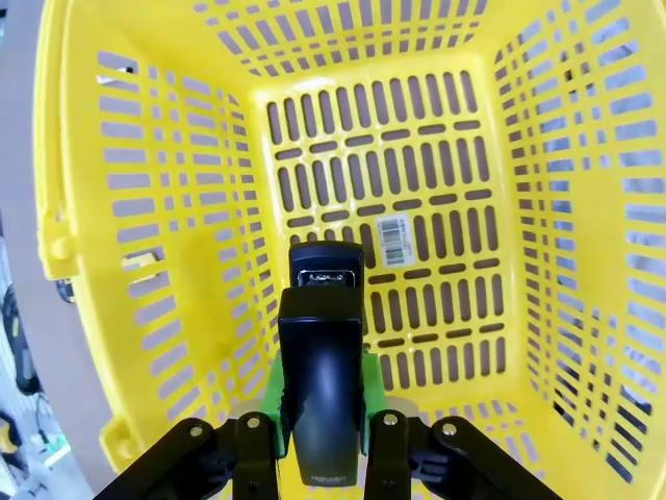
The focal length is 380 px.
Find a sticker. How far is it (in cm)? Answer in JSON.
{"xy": [393, 228], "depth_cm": 25.3}
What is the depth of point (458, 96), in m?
0.228
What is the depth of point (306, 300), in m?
0.121
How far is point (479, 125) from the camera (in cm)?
23.1
